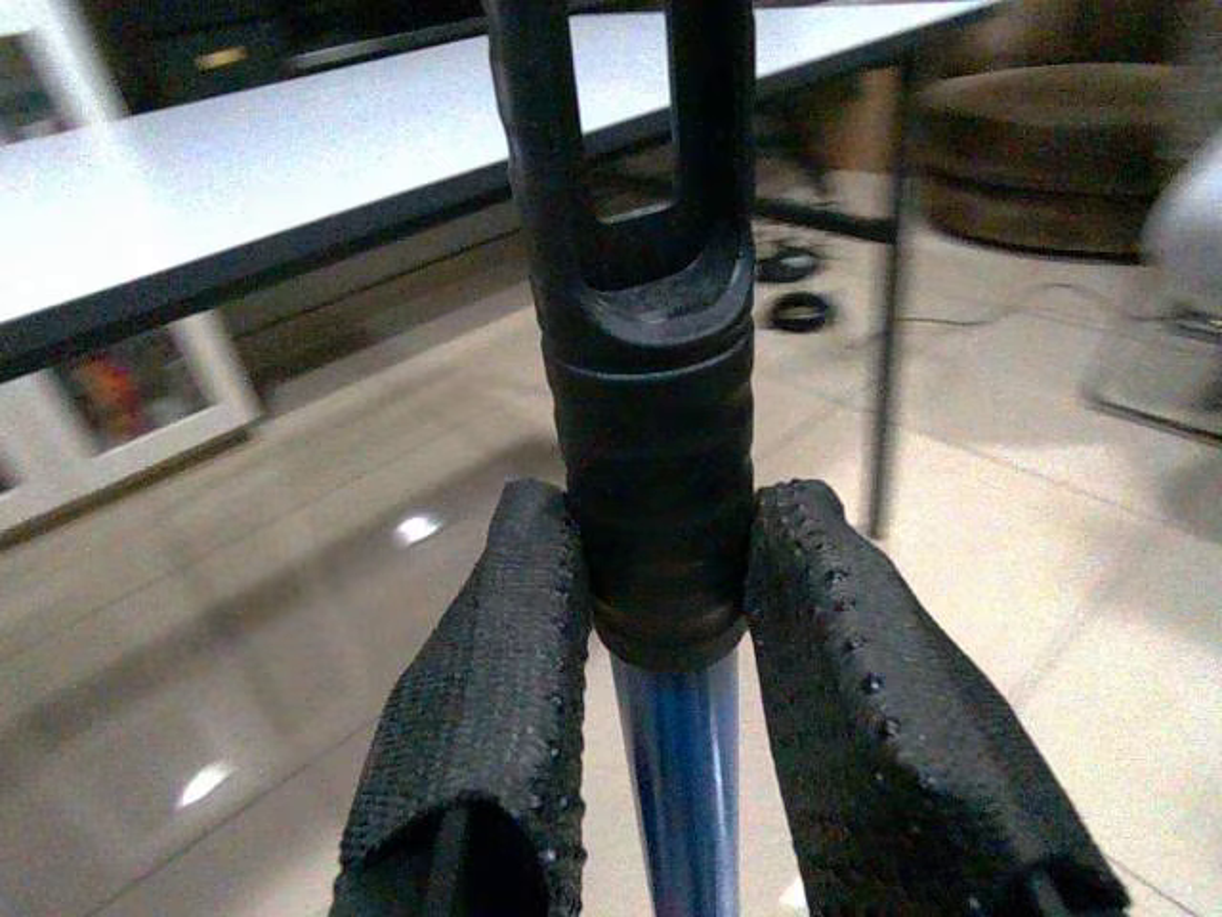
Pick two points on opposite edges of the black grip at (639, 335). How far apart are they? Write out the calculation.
Actual size ≈ 2.2 cm
Edges: (541, 336), (753, 334)
Size in pixels = √((753 − 541)² + (336 − 334)²) = 212 px
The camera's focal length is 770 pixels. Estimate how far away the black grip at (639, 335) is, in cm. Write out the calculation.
Depth = focal length × actual size ÷ size in pixels = 770 × 2.2 ÷ 212 = 8.0 cm
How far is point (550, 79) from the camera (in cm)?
6.7
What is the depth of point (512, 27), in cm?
6.5
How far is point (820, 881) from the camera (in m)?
0.071
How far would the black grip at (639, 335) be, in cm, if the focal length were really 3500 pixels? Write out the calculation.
Depth = focal length × actual size ÷ size in pixels = 3500 × 2.2 ÷ 212 = 36.3 cm
